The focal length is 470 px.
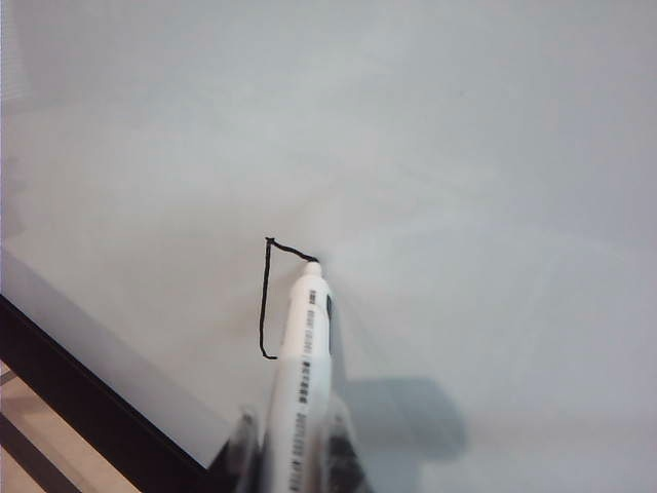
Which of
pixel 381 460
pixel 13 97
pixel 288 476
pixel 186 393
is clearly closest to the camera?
pixel 288 476

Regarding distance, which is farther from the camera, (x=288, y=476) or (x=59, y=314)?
(x=59, y=314)

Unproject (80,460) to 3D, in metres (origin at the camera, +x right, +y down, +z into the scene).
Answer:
(-0.188, 0.159, 0.346)

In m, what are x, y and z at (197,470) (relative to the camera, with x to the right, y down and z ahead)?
(-0.095, 0.158, 0.327)

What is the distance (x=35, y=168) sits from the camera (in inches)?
14.03

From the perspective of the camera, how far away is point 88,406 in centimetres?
36.7

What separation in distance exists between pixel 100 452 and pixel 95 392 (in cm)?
5.3

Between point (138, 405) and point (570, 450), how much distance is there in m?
0.304

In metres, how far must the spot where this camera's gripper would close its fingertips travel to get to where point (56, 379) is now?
0.369

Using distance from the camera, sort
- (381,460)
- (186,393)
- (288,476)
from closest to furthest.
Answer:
(288,476) < (381,460) < (186,393)

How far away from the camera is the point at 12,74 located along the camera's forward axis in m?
0.352

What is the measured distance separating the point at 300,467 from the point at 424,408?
4.14 inches

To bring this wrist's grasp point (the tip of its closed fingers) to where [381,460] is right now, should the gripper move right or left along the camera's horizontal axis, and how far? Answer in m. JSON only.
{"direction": "right", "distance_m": 0.030}

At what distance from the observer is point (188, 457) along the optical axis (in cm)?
33.4

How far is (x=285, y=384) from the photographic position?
0.111 metres

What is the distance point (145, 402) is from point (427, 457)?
0.233 m

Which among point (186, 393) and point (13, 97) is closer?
point (186, 393)

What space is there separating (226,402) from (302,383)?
18.2 cm

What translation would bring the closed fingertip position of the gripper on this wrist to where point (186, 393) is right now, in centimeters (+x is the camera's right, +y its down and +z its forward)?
(-8.5, 5.8, 20.3)

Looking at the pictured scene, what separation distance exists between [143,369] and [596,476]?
276 millimetres

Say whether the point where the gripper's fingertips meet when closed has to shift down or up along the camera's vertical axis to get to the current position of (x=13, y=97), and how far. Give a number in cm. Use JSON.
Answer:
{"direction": "up", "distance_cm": 15.1}

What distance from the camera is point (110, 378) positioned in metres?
0.366

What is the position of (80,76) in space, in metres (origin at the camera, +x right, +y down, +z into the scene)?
(-0.161, -0.107, 0.298)

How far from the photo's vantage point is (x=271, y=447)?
0.095m

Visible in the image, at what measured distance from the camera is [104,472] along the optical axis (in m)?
0.333

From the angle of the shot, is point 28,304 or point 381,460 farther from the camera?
point 28,304

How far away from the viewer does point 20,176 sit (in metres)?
0.376
